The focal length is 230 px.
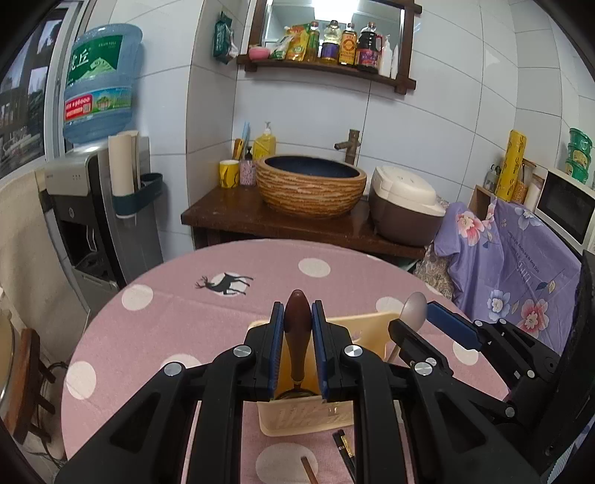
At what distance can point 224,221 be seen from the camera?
2.143 ft

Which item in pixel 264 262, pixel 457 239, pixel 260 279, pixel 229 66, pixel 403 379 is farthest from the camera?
pixel 229 66

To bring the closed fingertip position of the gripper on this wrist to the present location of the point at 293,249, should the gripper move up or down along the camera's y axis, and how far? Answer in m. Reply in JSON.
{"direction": "up", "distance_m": 0.036}

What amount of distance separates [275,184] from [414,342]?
1.959ft

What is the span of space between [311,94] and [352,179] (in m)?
0.507

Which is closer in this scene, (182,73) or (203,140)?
(182,73)

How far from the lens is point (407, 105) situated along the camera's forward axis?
2.586 ft

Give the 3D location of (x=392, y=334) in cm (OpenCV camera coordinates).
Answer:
(6.7, 6.0, 14.4)

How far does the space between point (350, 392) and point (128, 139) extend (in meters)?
0.640

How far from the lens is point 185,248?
0.809 metres

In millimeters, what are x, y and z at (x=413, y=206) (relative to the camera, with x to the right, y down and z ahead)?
(309, -117, 548)

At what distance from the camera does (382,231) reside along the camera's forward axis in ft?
2.118

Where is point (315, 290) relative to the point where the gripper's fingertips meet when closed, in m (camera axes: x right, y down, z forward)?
(0.034, 0.045, 0.311)

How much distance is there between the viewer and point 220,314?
36.2 cm

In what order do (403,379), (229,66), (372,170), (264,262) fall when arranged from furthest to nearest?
(372,170) → (229,66) → (264,262) → (403,379)

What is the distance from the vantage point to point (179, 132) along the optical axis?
578mm

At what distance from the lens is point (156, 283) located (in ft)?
1.290

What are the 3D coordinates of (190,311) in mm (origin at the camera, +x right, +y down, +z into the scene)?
(-186, 106, 354)

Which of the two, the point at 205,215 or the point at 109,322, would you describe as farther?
the point at 205,215

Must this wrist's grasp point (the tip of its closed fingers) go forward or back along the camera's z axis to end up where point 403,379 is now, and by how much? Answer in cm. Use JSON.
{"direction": "back", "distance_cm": 6.3}

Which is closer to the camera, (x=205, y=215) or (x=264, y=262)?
(x=264, y=262)

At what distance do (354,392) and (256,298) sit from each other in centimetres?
35.7

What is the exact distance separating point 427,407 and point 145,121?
88.8cm

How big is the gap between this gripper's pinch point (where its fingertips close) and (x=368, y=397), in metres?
0.079

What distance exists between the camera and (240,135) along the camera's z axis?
942 millimetres

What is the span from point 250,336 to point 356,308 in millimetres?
353

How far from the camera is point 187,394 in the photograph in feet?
0.202
